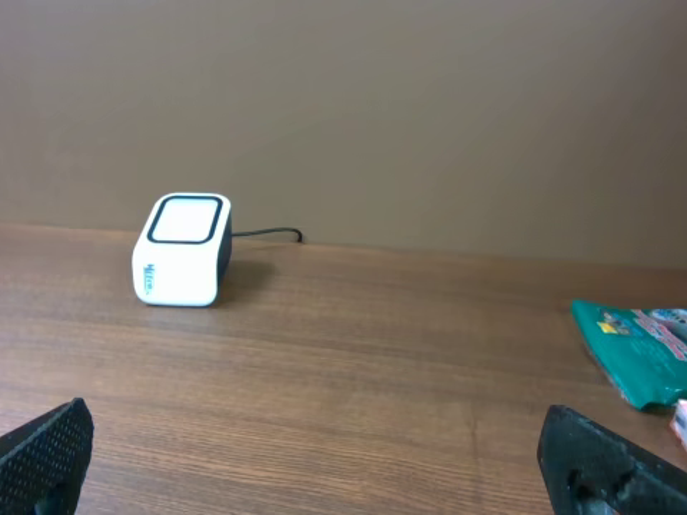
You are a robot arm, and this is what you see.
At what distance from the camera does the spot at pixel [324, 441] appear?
32.9 centimetres

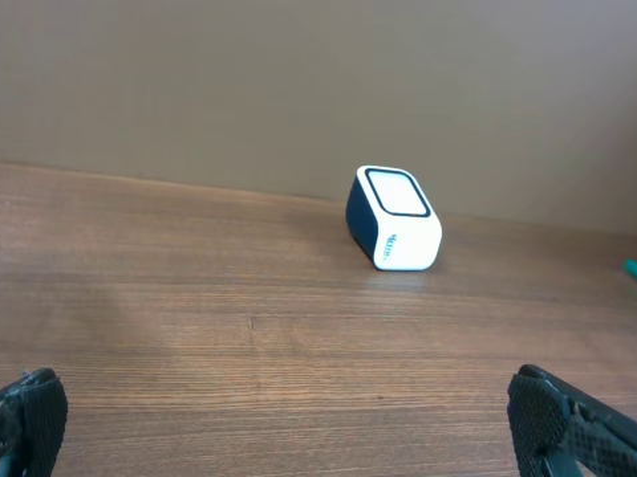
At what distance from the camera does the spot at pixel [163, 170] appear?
58.3 centimetres

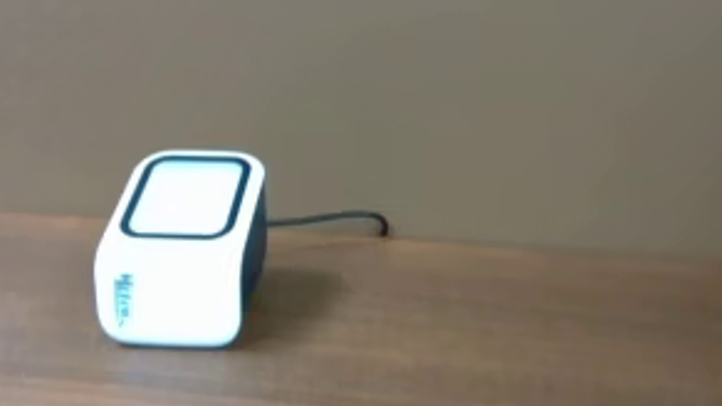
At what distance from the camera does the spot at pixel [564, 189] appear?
60.2 centimetres

